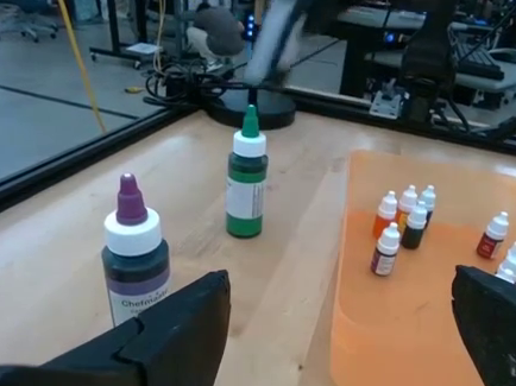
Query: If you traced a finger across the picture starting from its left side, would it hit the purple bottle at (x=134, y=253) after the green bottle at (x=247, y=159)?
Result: no
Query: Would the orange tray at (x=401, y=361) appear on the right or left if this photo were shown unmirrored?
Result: right
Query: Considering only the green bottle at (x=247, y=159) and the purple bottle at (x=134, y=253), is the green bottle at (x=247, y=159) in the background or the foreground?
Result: the background
